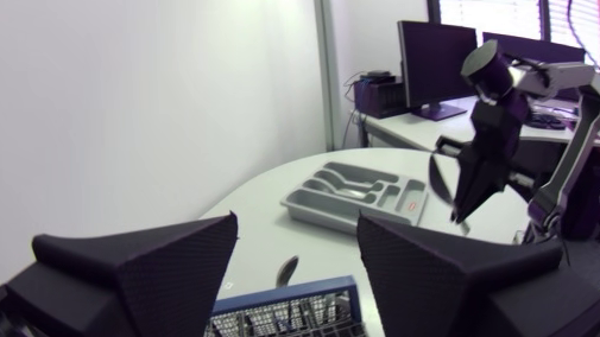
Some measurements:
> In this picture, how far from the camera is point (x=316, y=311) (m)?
0.342
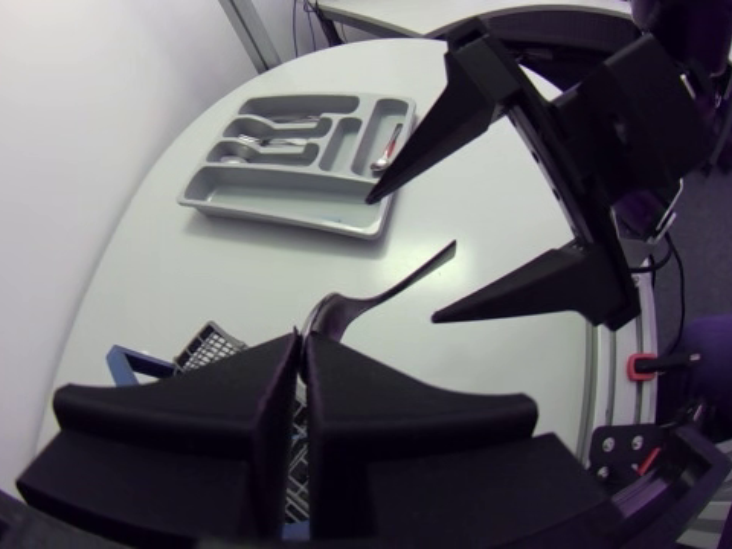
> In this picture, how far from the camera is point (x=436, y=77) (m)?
0.604
